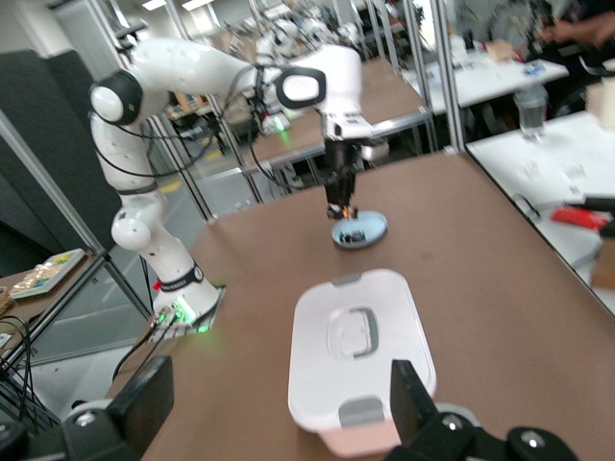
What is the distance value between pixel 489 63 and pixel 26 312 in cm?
315.5

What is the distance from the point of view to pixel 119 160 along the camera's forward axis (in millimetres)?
855

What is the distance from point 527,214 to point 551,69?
63.14 inches

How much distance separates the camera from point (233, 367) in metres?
0.926

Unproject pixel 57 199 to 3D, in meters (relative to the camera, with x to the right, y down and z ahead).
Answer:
(-1.124, -0.146, 1.640)

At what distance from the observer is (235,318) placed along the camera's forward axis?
109.1 cm

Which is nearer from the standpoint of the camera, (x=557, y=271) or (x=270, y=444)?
(x=270, y=444)

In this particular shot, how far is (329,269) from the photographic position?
1.144 meters

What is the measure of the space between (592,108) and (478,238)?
88.8cm

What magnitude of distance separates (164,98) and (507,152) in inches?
48.20

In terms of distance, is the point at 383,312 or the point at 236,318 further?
the point at 236,318

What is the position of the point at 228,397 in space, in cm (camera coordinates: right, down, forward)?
(-18.7, 38.0, 85.0)

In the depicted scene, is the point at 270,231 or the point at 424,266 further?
the point at 270,231

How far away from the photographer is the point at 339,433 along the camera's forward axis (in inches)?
22.48

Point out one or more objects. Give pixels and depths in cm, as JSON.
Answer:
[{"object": "box", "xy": [360, 346], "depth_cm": 64.4}, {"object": "blue plate", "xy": [358, 230], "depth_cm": 122.8}]

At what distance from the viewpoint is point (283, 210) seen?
1625 mm

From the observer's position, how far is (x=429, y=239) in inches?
43.53

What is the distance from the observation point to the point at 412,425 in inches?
4.63
